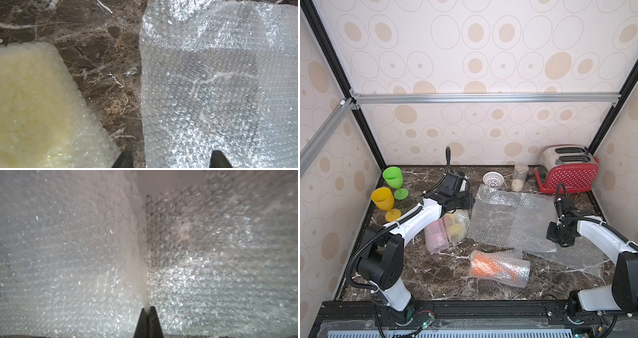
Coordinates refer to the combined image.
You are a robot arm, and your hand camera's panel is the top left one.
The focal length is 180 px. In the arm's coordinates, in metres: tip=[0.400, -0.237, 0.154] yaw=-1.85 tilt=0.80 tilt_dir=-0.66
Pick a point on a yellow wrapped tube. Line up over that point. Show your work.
Yellow wrapped tube: at (3, 122)
Where the gripper would land: (131, 132)
Error right in the image ≈ -0.095 m
Error up in the image ≈ 0.017 m
Image right, in the arm's axes = (cos(yaw), sin(yaw)) = (cos(-1.85), sin(-1.85)) = (-0.276, -0.961)
Image up, in the arm's axes = (-sin(yaw), cos(yaw)) = (0.961, -0.276)
Move = error right × image right + error up × image up = -0.095 × (-0.276, -0.961) + 0.017 × (0.961, -0.276) = (0.043, 0.087) m
Goal = tip + move = (0.400, -0.237) + (0.043, 0.087) = (0.443, -0.150) m
Distance to move = √(0.043² + 0.087²) = 0.097 m
Already lined up (within 0.02 m)? 0.097 ≥ 0.02, so no
